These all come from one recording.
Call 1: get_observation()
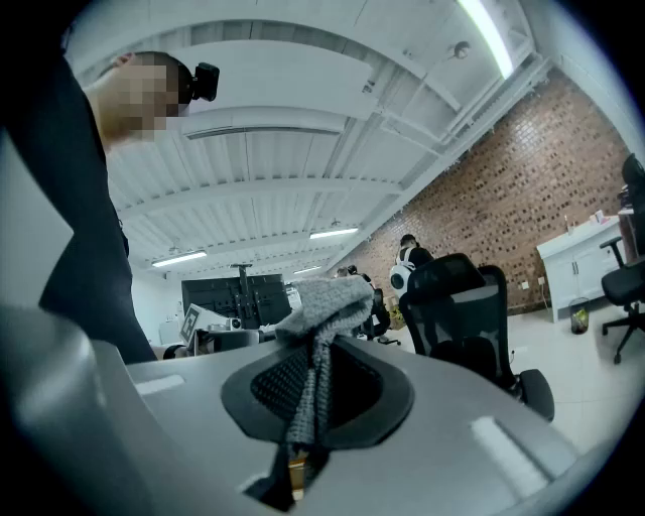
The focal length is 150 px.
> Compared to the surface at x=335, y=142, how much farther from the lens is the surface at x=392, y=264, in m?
Approximately 1.82 meters.
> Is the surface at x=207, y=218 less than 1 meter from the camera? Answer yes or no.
no
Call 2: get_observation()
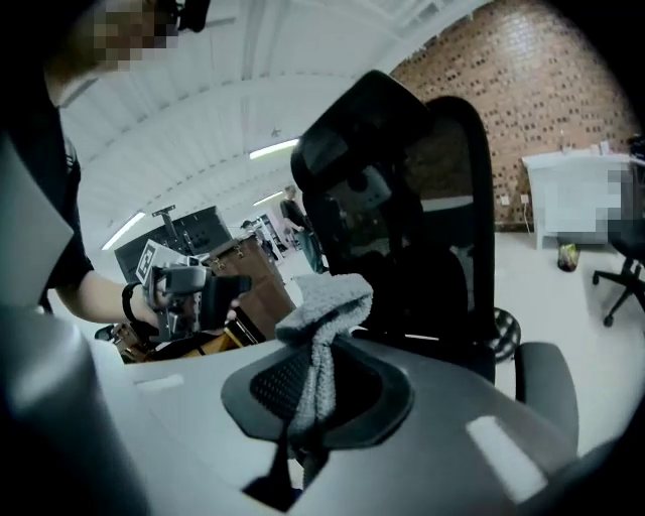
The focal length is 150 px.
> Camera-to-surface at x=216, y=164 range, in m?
I'd say 2.41 meters.
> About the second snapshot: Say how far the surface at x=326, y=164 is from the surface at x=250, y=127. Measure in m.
Just about 2.84 meters.
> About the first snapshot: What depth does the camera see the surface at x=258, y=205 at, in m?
Estimated at 2.36 meters.
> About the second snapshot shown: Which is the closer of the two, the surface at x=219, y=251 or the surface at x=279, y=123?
Should be the surface at x=219, y=251.
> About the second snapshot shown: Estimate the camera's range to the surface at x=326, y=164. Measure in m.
Approximately 0.35 meters.
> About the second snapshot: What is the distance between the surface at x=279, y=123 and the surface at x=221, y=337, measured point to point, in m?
Straight line: 3.32 meters.
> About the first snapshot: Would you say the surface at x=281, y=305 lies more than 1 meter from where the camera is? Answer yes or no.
yes
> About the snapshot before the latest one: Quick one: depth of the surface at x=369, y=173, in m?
2.41 meters.
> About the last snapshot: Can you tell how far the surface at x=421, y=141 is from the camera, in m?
It's 0.21 meters away.
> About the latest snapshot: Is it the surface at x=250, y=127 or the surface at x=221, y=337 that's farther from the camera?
The surface at x=250, y=127 is further.
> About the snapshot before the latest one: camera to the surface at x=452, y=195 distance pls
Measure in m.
Maybe 1.94 meters.
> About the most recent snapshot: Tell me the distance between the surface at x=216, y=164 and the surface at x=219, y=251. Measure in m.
They're about 2.97 meters apart.
